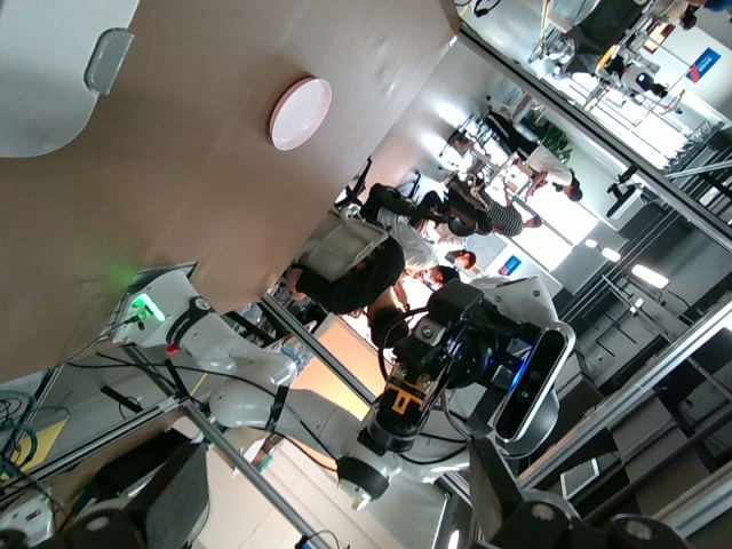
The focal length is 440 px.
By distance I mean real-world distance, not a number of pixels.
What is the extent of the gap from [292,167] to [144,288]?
1.543 feet

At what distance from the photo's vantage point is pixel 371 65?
1.115 meters

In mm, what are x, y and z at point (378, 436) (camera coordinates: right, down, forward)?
(10, 184, 518)

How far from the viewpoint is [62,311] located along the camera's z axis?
847 millimetres

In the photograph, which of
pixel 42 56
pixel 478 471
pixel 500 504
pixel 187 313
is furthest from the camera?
pixel 187 313

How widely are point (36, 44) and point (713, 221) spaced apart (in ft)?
4.711

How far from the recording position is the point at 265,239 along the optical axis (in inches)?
53.69

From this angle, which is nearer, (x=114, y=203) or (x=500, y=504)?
(x=500, y=504)

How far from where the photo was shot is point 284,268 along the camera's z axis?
168.6 cm

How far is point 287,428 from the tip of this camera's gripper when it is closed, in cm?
81.0

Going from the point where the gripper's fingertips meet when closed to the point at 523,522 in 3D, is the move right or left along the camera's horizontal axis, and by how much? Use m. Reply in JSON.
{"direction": "right", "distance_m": 0.045}

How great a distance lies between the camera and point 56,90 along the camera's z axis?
1.281ft

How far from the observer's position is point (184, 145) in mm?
789

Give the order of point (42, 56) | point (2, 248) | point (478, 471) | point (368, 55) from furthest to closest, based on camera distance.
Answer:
point (368, 55) → point (2, 248) → point (42, 56) → point (478, 471)

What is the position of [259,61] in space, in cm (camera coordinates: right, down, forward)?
(-19.7, -38.9, 78.5)

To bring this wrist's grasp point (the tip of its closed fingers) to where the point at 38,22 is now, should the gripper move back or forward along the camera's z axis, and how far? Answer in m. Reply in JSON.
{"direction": "forward", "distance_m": 0.179}

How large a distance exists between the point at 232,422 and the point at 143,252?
1.310 feet

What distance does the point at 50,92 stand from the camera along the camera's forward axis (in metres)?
0.388

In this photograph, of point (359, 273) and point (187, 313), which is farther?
point (359, 273)

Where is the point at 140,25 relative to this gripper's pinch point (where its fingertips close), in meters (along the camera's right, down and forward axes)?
(-0.286, -0.390, 0.402)

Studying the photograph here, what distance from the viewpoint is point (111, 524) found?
0.102 meters

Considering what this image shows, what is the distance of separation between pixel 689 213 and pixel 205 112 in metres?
1.237

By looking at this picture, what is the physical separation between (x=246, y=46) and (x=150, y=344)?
0.681 m

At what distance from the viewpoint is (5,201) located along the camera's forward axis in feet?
1.976

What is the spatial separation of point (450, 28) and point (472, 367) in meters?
1.229

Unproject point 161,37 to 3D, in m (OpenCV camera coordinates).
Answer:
(-0.285, -0.332, 0.602)
